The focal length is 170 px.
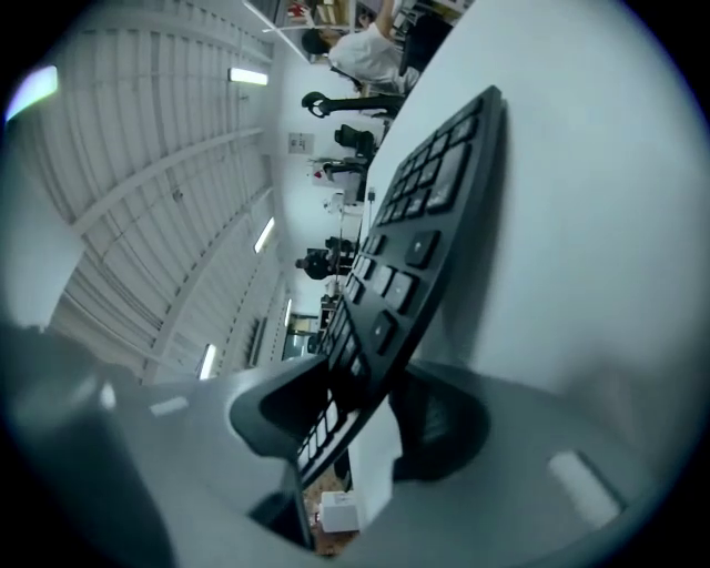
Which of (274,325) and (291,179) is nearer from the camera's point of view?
(291,179)

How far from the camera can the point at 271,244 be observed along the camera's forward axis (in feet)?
15.546

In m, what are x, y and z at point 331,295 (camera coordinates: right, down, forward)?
(-0.873, 0.614, 5.469)

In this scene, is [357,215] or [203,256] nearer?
[203,256]

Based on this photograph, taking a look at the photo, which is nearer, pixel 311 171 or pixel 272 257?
pixel 311 171

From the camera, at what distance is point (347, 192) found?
368.7 cm

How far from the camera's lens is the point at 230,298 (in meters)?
2.948

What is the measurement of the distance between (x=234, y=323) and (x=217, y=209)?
7.745 feet

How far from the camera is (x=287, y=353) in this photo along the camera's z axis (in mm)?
4444

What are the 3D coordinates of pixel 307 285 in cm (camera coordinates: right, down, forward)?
(-169.8, 29.2, 557.9)

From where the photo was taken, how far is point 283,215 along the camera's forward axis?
4.486m

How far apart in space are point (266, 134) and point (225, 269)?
3.039 m

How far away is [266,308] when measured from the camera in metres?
4.723

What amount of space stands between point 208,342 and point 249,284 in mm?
1801

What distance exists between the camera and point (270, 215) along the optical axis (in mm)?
4448

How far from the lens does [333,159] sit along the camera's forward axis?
10.832ft

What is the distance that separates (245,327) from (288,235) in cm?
297.4
